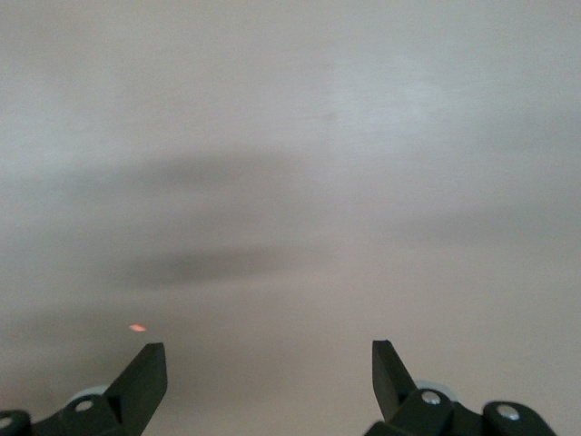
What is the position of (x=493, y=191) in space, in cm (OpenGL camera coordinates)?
(20.7, 2.9, -36.1)

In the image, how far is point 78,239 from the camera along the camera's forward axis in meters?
0.364

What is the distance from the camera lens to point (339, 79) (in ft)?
1.092

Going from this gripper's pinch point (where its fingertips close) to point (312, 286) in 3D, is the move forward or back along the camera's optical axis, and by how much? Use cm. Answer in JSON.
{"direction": "forward", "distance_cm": 21.7}

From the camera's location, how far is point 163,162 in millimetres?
348

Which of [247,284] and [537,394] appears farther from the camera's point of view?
[537,394]

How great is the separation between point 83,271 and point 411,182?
35.7 cm

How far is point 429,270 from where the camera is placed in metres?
0.379

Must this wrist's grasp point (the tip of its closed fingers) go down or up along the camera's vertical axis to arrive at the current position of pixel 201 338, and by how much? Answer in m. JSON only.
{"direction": "down", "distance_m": 0.073}

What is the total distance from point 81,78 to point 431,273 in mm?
403

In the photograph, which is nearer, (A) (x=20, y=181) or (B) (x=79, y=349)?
(A) (x=20, y=181)

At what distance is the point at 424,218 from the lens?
36.6 cm

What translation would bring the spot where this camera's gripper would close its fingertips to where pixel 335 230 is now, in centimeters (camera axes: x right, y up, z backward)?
(5.5, 4.8, -20.3)

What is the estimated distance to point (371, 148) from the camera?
1.143ft

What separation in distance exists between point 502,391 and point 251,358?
0.300 m

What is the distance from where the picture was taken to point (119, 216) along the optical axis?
1.178 ft

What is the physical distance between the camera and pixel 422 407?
100mm

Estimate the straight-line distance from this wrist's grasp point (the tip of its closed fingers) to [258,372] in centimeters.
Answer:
26.8

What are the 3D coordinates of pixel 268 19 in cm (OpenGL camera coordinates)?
(-2.3, 18.3, -32.0)

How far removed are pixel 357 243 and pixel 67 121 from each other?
0.312 m

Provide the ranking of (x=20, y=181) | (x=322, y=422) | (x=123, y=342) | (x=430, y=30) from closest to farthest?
(x=430, y=30) → (x=20, y=181) → (x=123, y=342) → (x=322, y=422)

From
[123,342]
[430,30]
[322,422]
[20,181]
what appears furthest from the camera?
[322,422]

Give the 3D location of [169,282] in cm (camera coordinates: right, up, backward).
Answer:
(-13.3, -6.8, -37.6)

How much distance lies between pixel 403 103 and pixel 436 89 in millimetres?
34

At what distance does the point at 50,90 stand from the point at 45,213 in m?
0.121

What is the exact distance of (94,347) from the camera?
0.392 m
